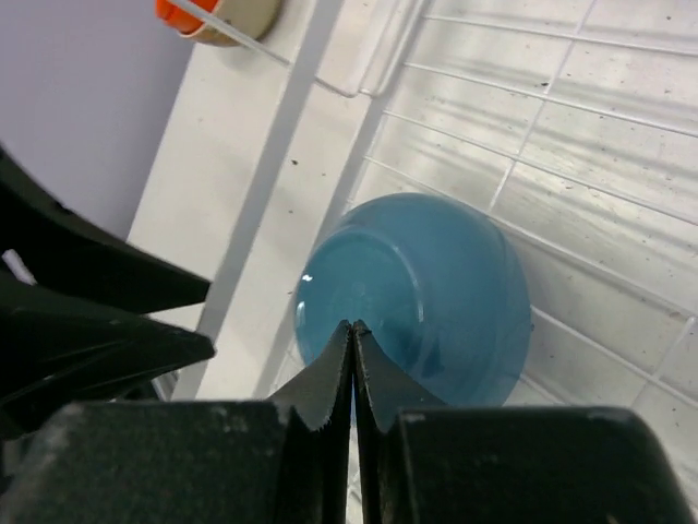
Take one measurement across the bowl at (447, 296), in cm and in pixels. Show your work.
Real size ≈ 9.8 cm
Opposite edges: (307, 262), (532, 324)
Size in pixels = sqrt((532 - 307)^2 + (324 - 262)^2) = 233 px
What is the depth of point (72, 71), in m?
0.48
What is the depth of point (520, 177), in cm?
22.0
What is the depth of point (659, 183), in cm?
17.9
